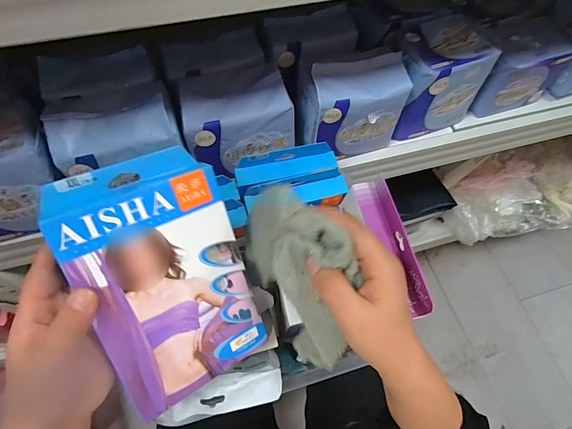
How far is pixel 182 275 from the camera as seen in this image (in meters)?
0.287

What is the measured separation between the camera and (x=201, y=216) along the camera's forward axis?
0.943ft

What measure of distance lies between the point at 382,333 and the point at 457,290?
35.23 inches

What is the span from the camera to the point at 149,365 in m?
0.287

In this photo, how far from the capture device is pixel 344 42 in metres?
0.449

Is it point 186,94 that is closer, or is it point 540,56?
point 186,94

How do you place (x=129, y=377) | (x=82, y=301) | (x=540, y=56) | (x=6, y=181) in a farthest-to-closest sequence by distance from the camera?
(x=540, y=56)
(x=6, y=181)
(x=129, y=377)
(x=82, y=301)

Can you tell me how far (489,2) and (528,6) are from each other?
0.175 ft

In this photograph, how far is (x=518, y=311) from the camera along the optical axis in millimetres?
963

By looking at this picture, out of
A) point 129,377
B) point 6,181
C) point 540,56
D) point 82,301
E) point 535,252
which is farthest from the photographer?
point 535,252

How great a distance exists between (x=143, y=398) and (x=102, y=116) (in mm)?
269

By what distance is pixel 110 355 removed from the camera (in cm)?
27.2

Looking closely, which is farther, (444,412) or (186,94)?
(186,94)

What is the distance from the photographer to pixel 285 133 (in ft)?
1.385

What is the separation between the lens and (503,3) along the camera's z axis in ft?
1.624

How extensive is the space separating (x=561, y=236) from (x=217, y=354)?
1122mm

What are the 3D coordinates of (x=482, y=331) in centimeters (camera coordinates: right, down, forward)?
(55.0, 32.8, 95.6)

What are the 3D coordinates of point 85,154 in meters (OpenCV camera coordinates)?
(-0.201, -0.060, 0.363)

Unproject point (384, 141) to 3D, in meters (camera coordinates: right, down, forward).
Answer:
(0.140, -0.104, 0.489)

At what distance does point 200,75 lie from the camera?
41.5 cm

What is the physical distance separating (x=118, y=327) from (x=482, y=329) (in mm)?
996

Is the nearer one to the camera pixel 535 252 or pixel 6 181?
pixel 6 181

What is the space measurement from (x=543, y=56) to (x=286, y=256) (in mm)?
443
